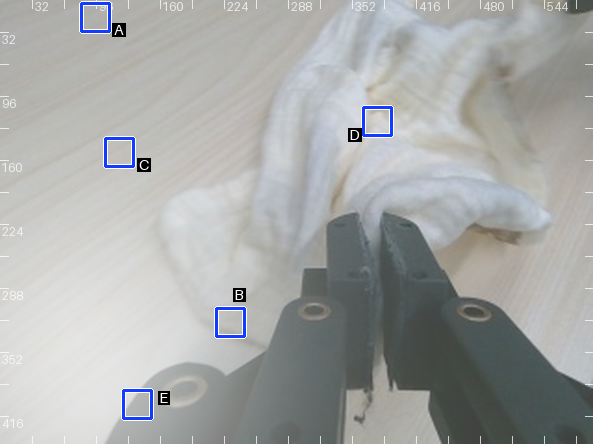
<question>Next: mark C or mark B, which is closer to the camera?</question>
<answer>mark B</answer>
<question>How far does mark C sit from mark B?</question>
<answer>4.4 inches</answer>
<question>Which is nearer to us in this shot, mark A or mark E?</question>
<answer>mark E</answer>
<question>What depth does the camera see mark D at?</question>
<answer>8.1 inches</answer>
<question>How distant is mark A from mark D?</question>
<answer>8.4 inches</answer>
